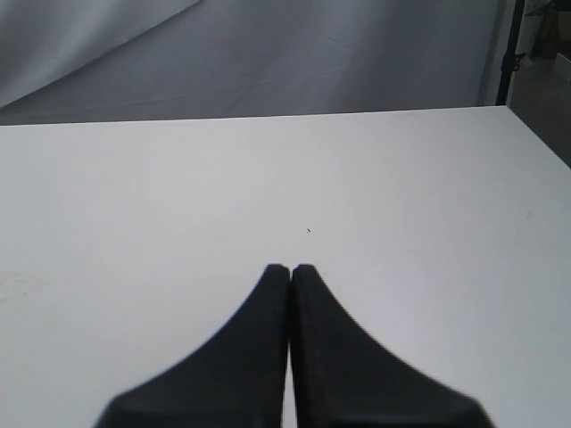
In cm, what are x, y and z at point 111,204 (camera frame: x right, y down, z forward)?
(-18.1, 0.9, 46.2)

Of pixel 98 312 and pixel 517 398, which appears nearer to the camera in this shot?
pixel 517 398

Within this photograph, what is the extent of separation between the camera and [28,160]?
0.534 m

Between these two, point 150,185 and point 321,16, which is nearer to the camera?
point 150,185

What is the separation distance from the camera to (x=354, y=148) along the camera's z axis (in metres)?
0.550

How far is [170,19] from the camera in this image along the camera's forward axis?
95.3cm

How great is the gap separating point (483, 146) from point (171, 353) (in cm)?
42.9

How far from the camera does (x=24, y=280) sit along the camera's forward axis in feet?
1.225

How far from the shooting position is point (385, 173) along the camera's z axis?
0.499m

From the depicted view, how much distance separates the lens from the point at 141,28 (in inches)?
37.95

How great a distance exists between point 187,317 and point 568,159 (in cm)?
82.6

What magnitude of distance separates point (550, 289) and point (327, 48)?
72.3cm

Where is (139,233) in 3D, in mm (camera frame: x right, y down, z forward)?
(-139, 35, 423)

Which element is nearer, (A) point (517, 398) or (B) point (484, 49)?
(A) point (517, 398)

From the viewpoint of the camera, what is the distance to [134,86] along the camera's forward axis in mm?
1035

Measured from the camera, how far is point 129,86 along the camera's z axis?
40.66 inches

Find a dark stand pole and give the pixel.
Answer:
[510,64]

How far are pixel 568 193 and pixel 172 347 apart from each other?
0.414m
